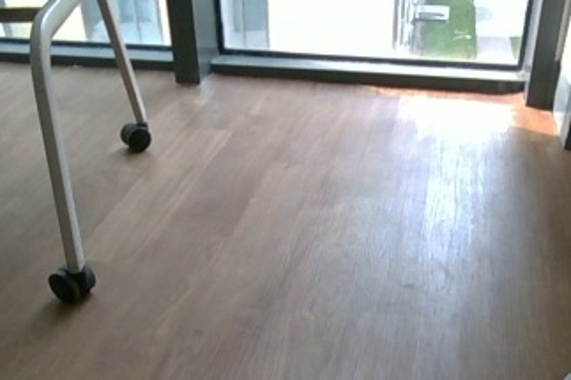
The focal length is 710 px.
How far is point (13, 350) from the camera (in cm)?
86.3
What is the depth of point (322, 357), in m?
0.867
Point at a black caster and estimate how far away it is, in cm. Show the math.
Location: (69, 288)
Opposite edges: (50, 286), (94, 283)
Size in the image = sqrt((94 - 50)^2 + (286 - 283)^2) = 44 px
Real size ≈ 5.5 cm
Distance from the camera = focal length * real size / size in the image = 710 * 5.5 / 44 = 88.8 cm
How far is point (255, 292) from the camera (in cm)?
97.9
